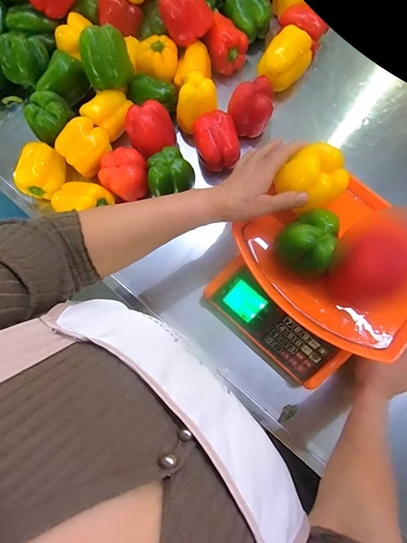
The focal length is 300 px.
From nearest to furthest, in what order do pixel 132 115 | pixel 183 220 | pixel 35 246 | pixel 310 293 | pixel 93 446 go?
pixel 93 446 → pixel 35 246 → pixel 183 220 → pixel 310 293 → pixel 132 115

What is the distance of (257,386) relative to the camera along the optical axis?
1.701 ft

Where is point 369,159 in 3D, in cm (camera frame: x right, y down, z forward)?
(35.7, -24.1, 64.8)

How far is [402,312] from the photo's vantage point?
0.42 metres

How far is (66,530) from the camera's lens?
0.416 ft

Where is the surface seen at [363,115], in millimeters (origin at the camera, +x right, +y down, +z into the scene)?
(327, -317, 616)

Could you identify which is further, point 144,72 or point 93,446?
point 144,72

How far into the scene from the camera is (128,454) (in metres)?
0.16

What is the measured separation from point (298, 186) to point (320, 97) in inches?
14.85

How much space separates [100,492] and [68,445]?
27 mm

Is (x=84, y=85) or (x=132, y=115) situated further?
(x=84, y=85)

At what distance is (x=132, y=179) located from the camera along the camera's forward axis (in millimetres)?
512

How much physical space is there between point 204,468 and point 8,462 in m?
0.11

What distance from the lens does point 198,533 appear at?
155mm

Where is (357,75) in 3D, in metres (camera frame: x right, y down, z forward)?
(0.304, -0.387, 0.596)

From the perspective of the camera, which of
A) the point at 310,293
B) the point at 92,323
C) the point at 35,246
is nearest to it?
the point at 92,323

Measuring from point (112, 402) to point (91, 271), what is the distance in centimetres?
19.7

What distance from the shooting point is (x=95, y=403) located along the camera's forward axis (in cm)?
16.9

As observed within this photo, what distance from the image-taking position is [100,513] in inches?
5.45

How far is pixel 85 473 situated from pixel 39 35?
76.1cm

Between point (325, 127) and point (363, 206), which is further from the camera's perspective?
point (325, 127)

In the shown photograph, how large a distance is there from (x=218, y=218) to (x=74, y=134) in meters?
0.31

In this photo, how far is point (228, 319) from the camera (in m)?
0.52
